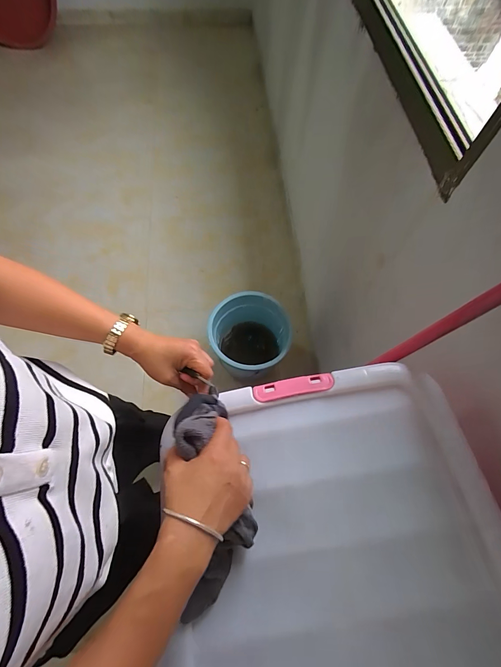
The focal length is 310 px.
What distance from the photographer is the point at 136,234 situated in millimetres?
1982

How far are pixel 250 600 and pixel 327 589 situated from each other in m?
0.089

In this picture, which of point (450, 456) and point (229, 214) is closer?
point (450, 456)

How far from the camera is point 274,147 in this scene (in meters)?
1.876

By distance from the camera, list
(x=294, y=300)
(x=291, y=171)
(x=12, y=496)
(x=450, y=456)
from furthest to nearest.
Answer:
(x=291, y=171) > (x=294, y=300) > (x=450, y=456) > (x=12, y=496)

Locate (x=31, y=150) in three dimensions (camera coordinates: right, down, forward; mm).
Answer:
(-1445, -1205, 2065)

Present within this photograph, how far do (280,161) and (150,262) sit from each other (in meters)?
0.976

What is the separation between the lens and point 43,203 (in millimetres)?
2028

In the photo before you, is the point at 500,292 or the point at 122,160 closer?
the point at 500,292

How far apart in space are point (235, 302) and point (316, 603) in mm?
1016

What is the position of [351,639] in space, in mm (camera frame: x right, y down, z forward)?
(107, 322, 330)

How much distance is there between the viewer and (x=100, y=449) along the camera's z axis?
0.320m

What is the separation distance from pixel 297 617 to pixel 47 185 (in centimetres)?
249.6

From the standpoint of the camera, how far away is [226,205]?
1976 millimetres

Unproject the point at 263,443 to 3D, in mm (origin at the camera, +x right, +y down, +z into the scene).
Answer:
(17, 150, 425)

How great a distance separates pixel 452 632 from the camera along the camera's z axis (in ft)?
1.049

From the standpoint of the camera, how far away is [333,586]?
1.147 feet

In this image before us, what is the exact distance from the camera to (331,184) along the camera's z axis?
183.9 centimetres

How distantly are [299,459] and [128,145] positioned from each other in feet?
7.591

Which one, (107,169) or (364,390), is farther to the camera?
(107,169)

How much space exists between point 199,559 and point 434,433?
313mm

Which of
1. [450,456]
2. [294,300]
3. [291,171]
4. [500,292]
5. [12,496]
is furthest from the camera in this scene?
[291,171]

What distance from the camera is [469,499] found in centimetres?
36.4
